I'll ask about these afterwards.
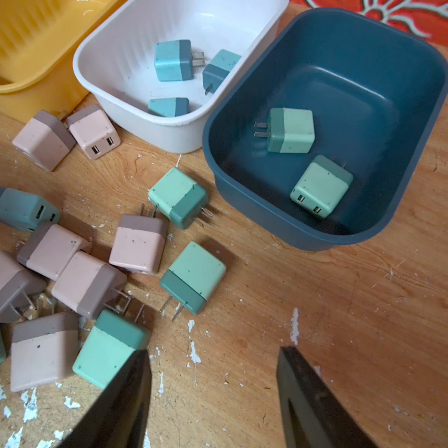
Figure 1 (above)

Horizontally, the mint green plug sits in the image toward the right.
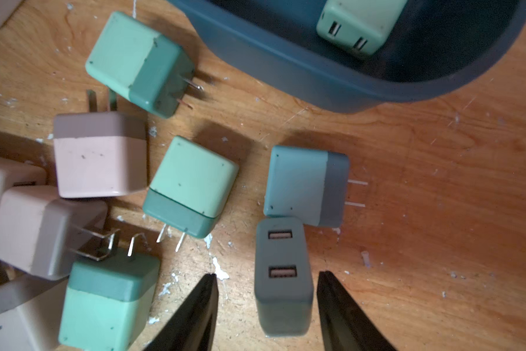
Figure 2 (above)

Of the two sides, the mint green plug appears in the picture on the left.
